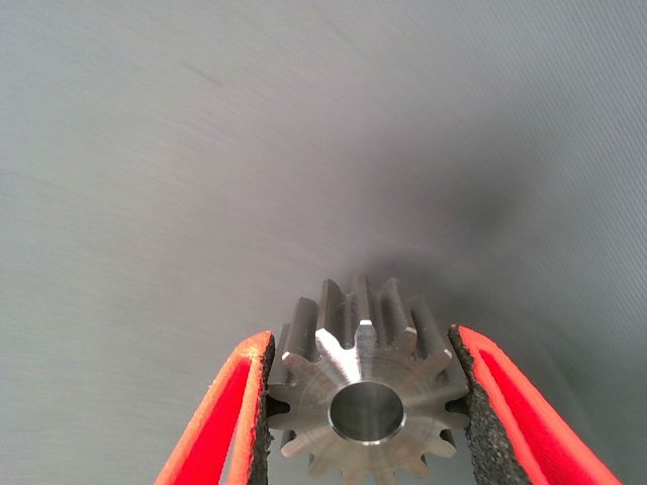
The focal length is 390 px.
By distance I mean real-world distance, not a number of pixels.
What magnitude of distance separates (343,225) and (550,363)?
0.09 m

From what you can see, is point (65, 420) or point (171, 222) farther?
point (65, 420)

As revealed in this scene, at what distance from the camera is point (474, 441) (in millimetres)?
77

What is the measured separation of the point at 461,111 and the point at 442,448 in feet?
0.30

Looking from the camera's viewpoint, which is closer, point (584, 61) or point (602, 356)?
point (584, 61)

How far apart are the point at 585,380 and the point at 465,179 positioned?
8.4 centimetres

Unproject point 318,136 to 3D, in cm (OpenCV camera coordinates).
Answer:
(-0.2, -3.5, 11.9)

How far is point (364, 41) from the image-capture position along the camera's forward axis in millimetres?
112

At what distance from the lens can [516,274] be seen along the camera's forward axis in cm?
12.7

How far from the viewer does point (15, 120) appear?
0.398 feet

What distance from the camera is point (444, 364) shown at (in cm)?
7.6

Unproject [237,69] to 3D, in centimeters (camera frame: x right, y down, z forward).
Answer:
(-2.6, -5.4, 11.5)

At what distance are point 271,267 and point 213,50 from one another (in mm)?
68

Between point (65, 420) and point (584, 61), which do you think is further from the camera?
point (65, 420)

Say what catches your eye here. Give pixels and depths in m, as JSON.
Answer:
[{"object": "planetary gear", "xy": [366, 397], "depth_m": 0.081}]

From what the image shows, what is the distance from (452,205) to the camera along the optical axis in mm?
122

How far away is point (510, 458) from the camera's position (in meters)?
0.06

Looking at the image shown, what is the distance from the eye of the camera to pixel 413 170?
4.73 inches
